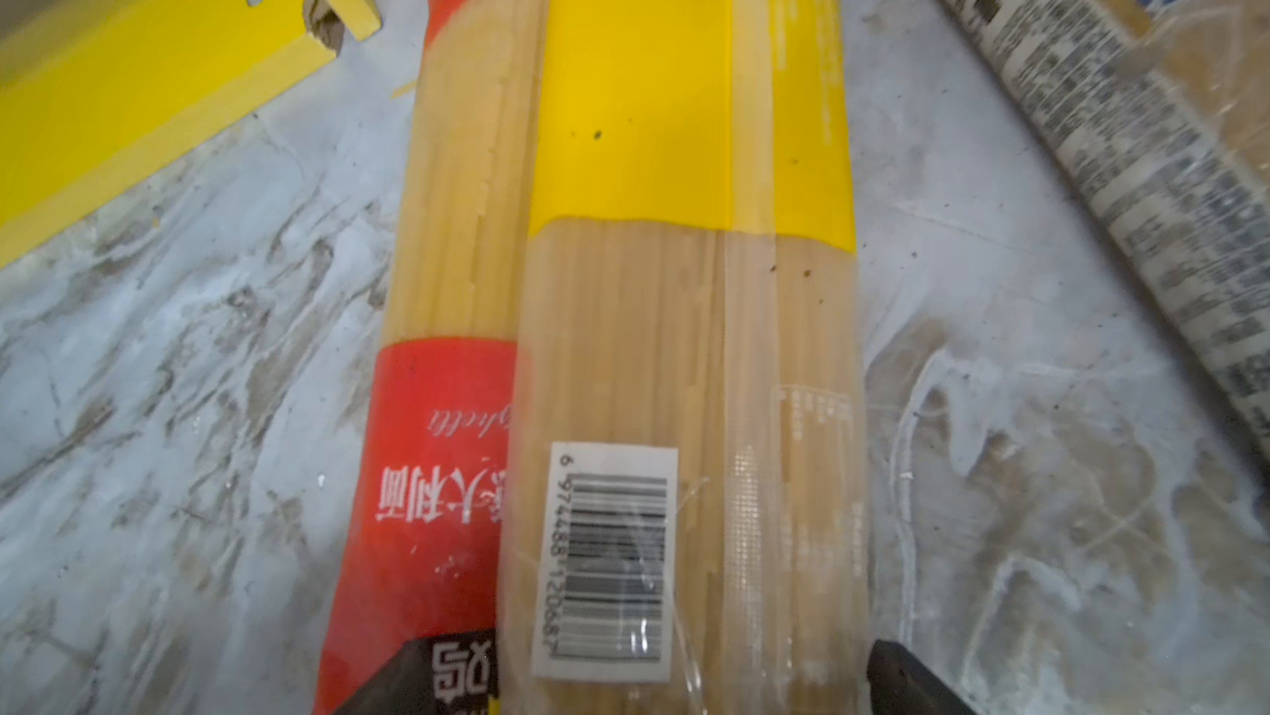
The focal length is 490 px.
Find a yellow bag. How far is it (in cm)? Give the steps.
Location: (691, 277)
Opposite edges: (517, 364), (860, 388)
Size in pixels = sqrt((860 - 517)**2 + (388 - 364)**2) = 344 px
True size ~ 7.2 cm
Distance = focal length * true size / size in pixels = 490 * 7.2 / 344 = 10.3 cm
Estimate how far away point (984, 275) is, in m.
0.133
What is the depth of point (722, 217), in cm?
10.6
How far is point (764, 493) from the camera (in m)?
0.093
